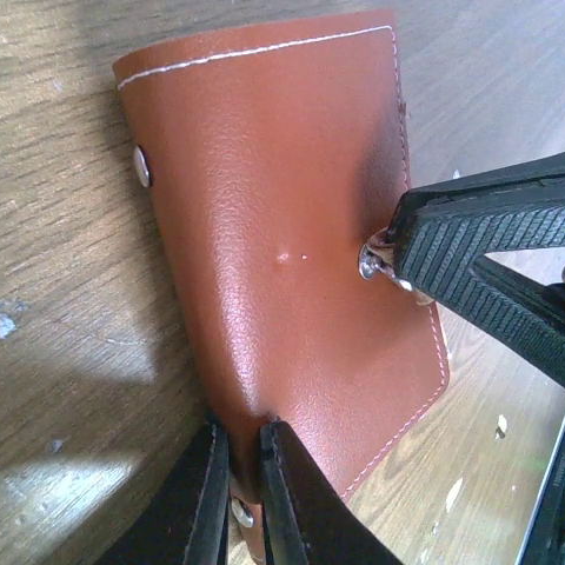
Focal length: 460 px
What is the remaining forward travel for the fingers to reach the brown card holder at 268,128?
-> 0.9 centimetres
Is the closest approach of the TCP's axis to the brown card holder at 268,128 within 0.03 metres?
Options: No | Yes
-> No
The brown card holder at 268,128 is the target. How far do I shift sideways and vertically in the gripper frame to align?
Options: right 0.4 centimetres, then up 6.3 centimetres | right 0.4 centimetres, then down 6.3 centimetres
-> right 0.4 centimetres, then up 6.3 centimetres
